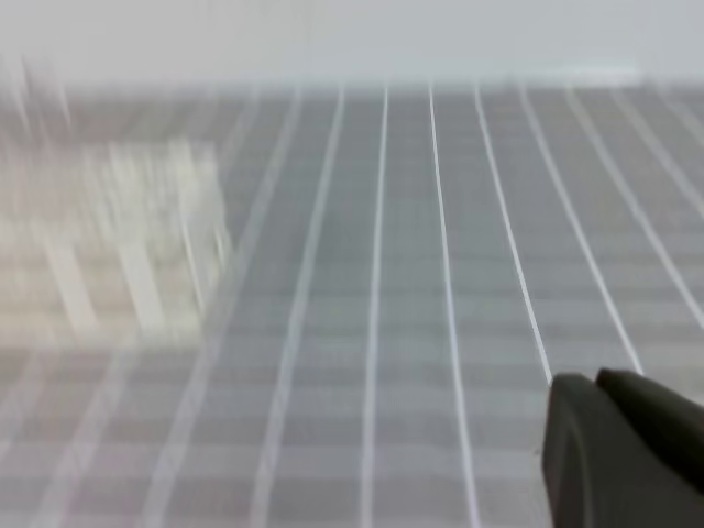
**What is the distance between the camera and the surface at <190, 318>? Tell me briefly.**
Its depth is about 40.1 centimetres.

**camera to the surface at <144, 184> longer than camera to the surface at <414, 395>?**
Yes.

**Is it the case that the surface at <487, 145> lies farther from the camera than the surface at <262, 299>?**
Yes.

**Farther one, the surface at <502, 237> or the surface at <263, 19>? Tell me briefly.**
I think the surface at <263, 19>.

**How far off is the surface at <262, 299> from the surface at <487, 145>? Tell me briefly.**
My estimate is 29.5 centimetres.

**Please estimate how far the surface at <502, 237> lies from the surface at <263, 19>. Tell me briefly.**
That's roughly 40.5 centimetres.

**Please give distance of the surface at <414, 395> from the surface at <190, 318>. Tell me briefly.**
Close to 14.4 centimetres.

